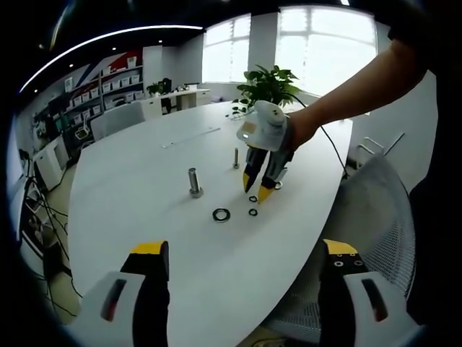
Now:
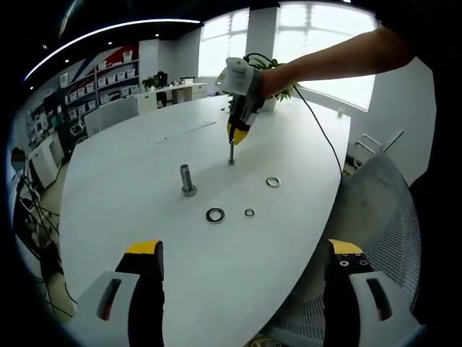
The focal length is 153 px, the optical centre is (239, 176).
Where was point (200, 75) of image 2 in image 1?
[204, 81]
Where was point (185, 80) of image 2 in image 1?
[190, 86]
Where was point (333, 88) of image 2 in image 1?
hidden
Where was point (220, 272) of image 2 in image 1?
[225, 267]
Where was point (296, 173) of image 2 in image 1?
[297, 176]
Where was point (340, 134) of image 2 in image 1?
[342, 138]
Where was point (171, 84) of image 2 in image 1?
[175, 90]
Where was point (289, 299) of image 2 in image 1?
[290, 293]
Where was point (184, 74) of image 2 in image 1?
[188, 80]
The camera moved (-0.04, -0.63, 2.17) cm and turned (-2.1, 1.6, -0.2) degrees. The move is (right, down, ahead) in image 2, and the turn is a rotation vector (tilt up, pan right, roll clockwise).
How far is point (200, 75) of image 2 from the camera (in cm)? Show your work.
Match in image 1: (204, 81)
Lens distortion: too large to triangulate
Estimated depth ≈ 322.3 cm
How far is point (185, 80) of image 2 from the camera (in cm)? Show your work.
Match in image 1: (190, 86)
Lens distortion: too large to triangulate
Estimated depth ≈ 299.0 cm
